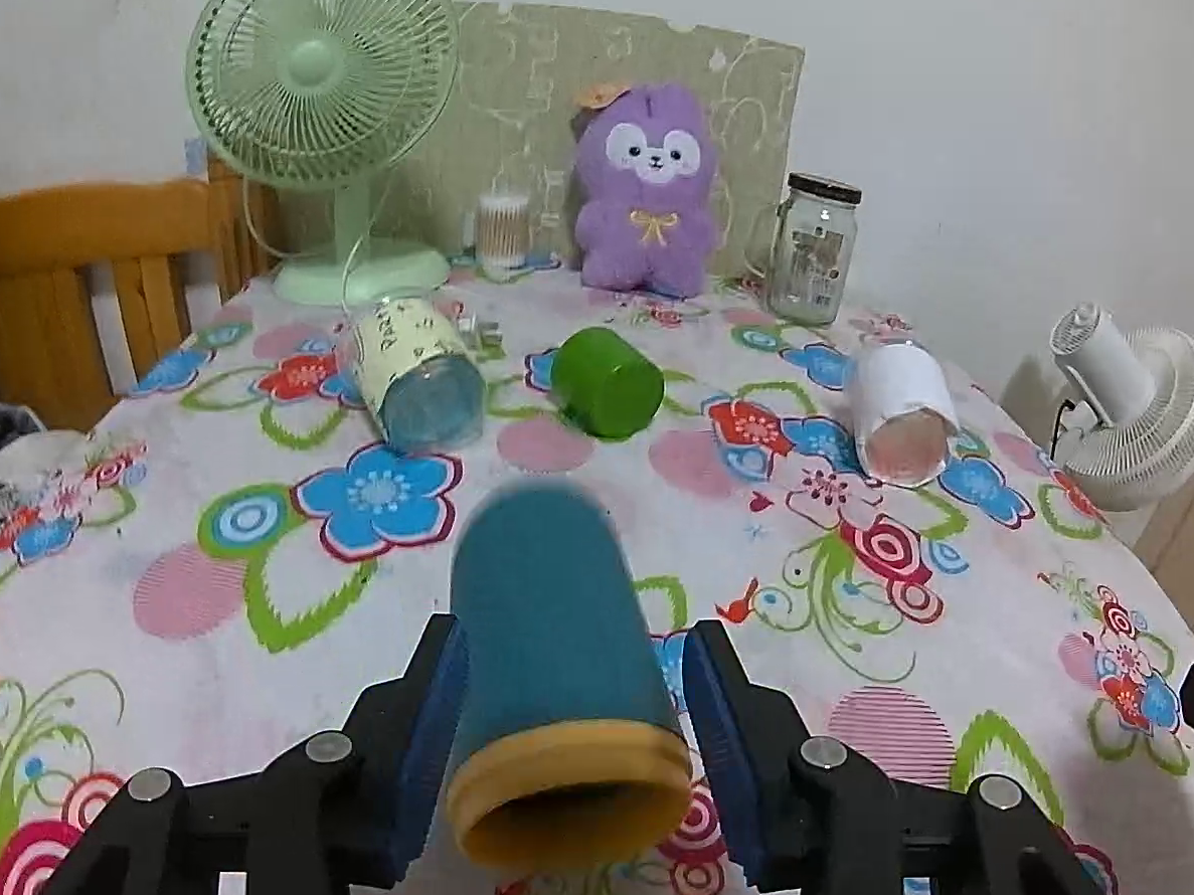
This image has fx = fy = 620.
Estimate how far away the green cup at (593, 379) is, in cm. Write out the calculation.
Real span ~ 6.8 cm
Edges: (557, 350), (649, 424)
Span in the image = sqrt((649 - 557)**2 + (424 - 350)**2) = 118 px
Distance = focal length * real span / span in the image = 620 * 6.8 / 118 = 35.7 cm
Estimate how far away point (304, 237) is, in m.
0.62
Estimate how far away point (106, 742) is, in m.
0.16
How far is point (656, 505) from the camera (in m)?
0.30
